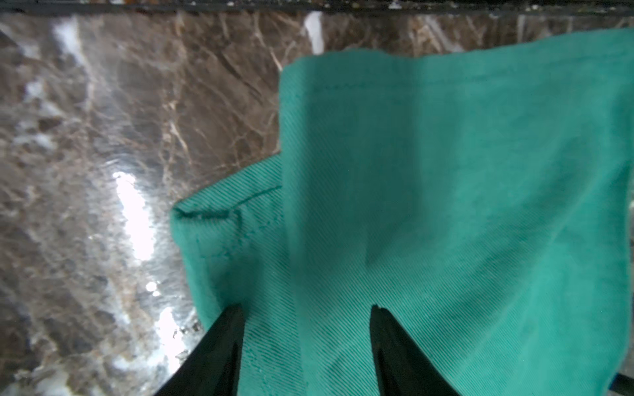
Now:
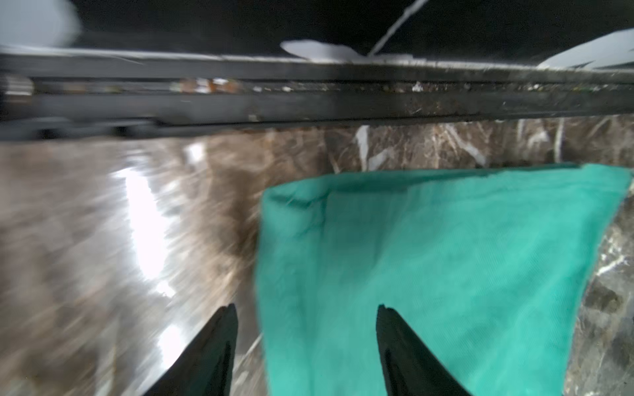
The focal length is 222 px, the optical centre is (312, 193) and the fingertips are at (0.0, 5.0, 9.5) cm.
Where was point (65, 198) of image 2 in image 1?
out of view
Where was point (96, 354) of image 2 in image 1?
out of view
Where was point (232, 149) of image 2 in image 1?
[122, 37]
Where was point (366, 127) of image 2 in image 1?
[318, 14]
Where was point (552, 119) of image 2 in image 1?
[558, 18]
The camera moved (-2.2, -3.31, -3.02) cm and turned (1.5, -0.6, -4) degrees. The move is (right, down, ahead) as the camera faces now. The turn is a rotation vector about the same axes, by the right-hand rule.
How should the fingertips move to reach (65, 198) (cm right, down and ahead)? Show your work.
In image 1: out of view, so can't triangulate
Depth: about 9.4 cm
Right of the camera = (x - centre x) * depth / focal length = (65 - 312) * 9.4 / 222 = -10.5 cm
Down from the camera = (y - centre y) * depth / focal length = (198 - 193) * 9.4 / 222 = 0.2 cm
Offset = (right, down, depth) - fingertips = (-10.5, 0.2, 9.4) - (0.0, 5.0, 9.5) = (-10.5, -4.8, -0.1) cm
Is that point where the fingertips would close? no
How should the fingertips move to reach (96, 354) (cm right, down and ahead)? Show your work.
In image 1: out of view, so can't triangulate
Depth: about 10.7 cm
Right of the camera: about -10.4 cm
Down from the camera: about 7.3 cm
Offset = (right, down, depth) - fingertips = (-10.4, 7.3, 10.7) - (0.0, 5.0, 9.5) = (-10.4, 2.3, 1.2) cm
Is that point where the fingertips would close? no
